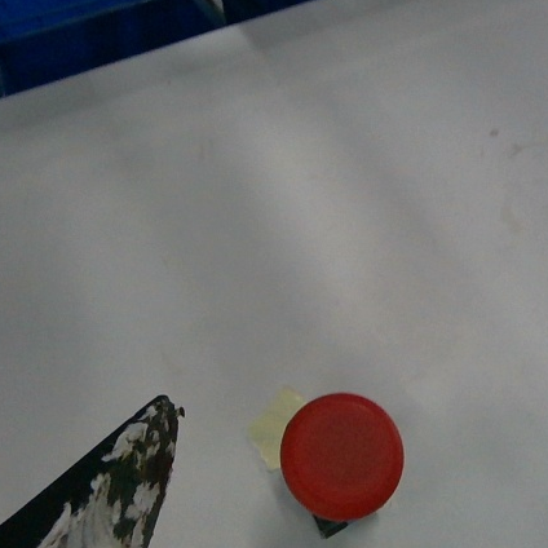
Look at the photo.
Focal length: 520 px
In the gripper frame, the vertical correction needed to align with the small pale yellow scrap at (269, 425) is 9.7cm down.
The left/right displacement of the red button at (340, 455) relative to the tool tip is 1.1cm to the left.
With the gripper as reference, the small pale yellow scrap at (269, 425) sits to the left.
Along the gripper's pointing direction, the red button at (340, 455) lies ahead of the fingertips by 3.6cm.
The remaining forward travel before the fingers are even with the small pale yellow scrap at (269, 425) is 9.5cm.
